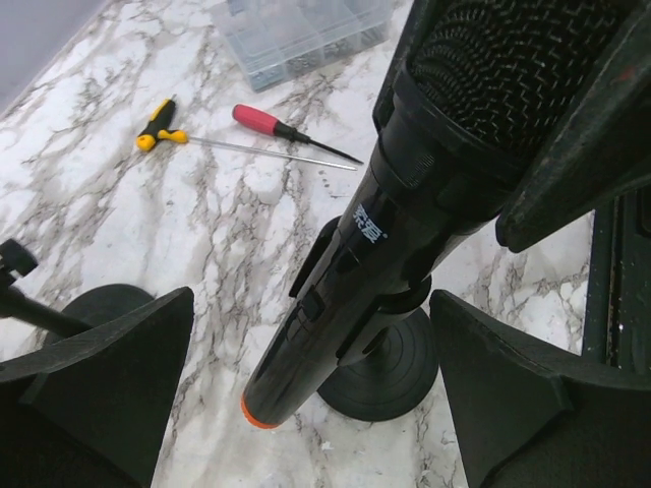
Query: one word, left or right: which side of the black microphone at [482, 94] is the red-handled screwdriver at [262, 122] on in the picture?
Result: Left
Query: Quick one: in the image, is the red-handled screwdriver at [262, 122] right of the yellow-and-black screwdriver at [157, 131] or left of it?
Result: Right
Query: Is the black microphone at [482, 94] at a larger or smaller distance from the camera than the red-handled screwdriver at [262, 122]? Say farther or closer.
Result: Closer
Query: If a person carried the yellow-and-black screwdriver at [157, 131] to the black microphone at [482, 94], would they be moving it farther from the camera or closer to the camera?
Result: Closer
